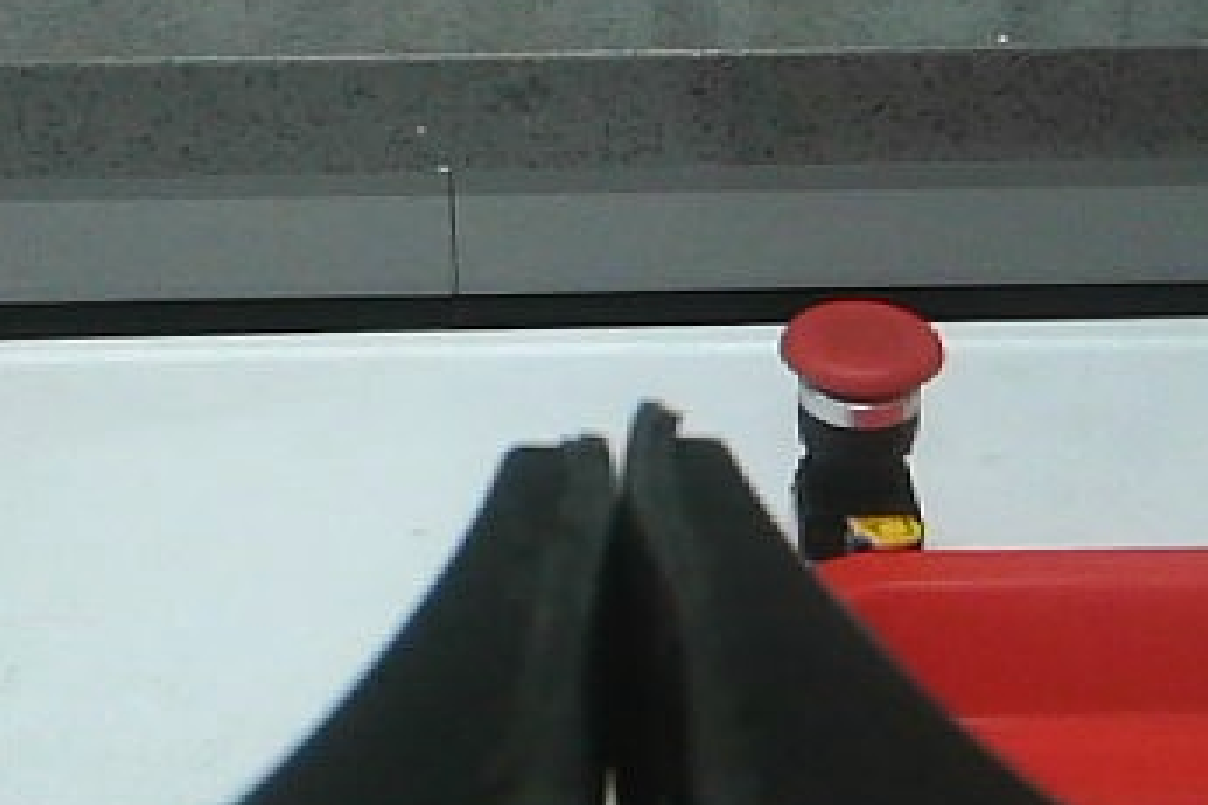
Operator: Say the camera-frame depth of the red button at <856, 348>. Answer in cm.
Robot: I'd estimate 40.0 centimetres.
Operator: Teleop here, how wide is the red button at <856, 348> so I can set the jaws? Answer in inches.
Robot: roughly 1.4 inches
